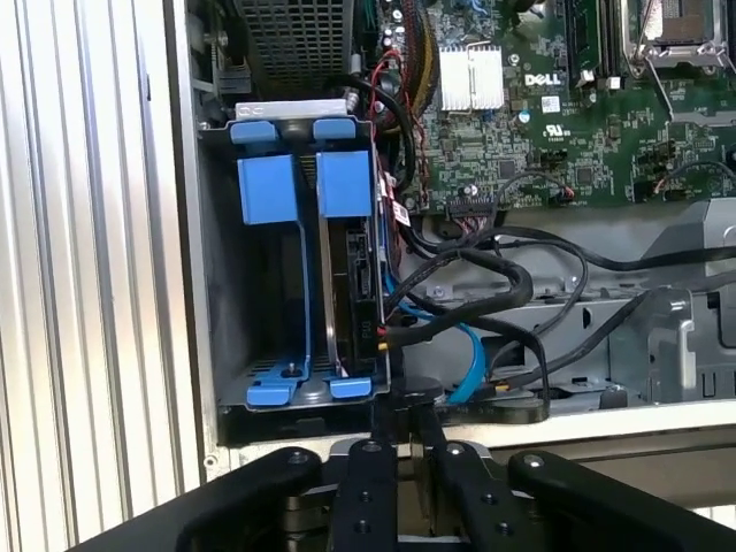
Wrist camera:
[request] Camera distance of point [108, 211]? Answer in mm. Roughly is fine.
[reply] 325 mm
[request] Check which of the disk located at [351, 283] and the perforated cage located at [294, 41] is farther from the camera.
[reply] The perforated cage
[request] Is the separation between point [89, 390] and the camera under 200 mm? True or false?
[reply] False
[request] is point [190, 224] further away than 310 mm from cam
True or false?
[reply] False
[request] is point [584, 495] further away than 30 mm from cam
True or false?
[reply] True
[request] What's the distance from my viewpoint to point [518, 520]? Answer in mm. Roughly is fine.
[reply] 76 mm
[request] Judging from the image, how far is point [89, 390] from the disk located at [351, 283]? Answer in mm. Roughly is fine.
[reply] 247 mm
